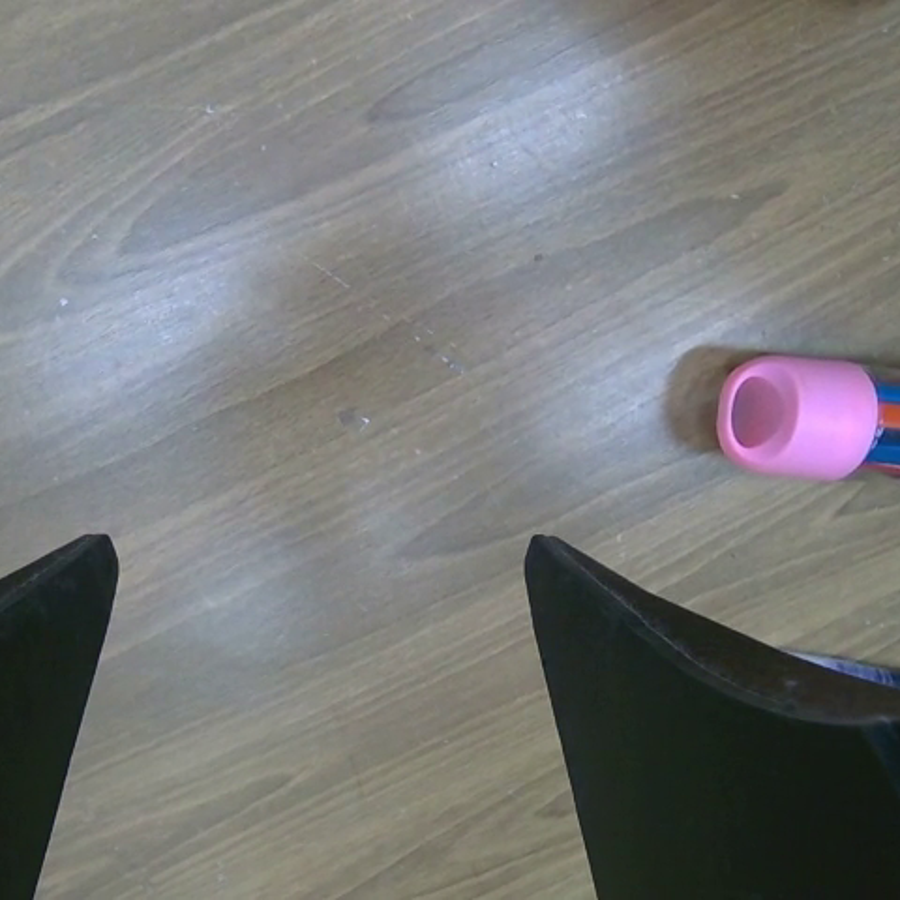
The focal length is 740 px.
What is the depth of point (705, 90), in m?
0.25
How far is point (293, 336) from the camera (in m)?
0.26
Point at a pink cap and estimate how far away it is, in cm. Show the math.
Pixel: (797, 417)
Opposite edges: (793, 475), (803, 359)
Size in pixels = √((803 − 793)² + (475 − 359)²) = 116 px
Physical size ≈ 3.9 cm
Depth = focal length × physical size / size in pixels = 740 × 3.9 / 116 = 24.9 cm
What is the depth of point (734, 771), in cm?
7.0
